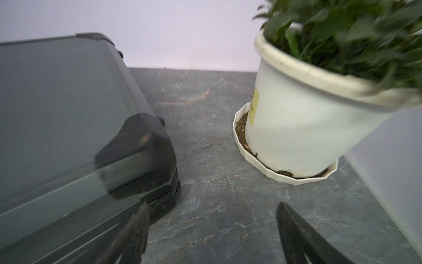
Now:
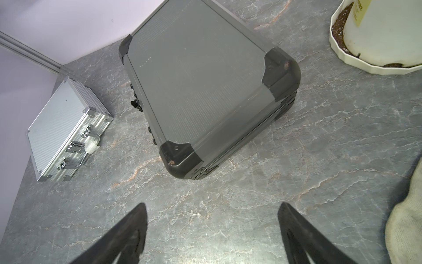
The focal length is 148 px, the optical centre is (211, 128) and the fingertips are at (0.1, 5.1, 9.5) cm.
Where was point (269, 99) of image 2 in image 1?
[93, 194]
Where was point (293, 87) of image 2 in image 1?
[153, 175]
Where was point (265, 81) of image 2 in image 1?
[100, 156]
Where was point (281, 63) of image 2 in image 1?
[139, 134]
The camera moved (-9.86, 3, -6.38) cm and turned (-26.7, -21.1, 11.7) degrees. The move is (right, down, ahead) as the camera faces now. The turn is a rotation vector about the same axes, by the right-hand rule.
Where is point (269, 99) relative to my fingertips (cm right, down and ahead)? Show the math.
Same point in image 1: (93, 194)
Lens distortion: small
Without the rotation = (93, 194) rotated by (26.7, 21.1, -11.7) degrees = (176, 128)
Parallax in x = 176 - 269 = -93 px
Pixels from centre = 176 - 211 = -35 px
Depth = (focal length * move right - pixels from centre * move ahead) / parallax = (148 * (-9.86) - (-35) * (-6.38)) / (-93) = (-1459.28 - 223.3) / (-93) = -1682.58 / (-93) = 18.1 cm
Right of the camera ~ 7.1 cm
Down from the camera ~ -3.2 cm
Offset = (right, down, depth) - fingertips = (7.1, -3.2, 18.1) - (0.1, 5.1, 9.5) = (7.0, -8.3, 8.6) cm
Would closing now pinch that exact spot? no
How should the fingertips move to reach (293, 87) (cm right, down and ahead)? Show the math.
Same point in image 1: (153, 175)
Lens distortion: small
Without the rotation = (153, 175) rotated by (26.7, 21.1, -11.7) degrees = (215, 108)
Parallax in x = 215 - 293 = -78 px
Pixels from centre = 215 - 211 = 4 px
Depth = (focal length * move right - pixels from centre * move ahead) / parallax = (148 * (-9.86) - 4 * (-6.38)) / (-78) = (-1459.28 - (-25.52)) / (-78) = -1433.76 / (-78) = 18.4 cm
Right of the camera ~ 10.2 cm
Down from the camera ~ -4.8 cm
Offset = (right, down, depth) - fingertips = (10.2, -4.8, 18.4) - (0.1, 5.1, 9.5) = (10.1, -9.9, 8.9) cm
Would closing now pinch that exact spot? no
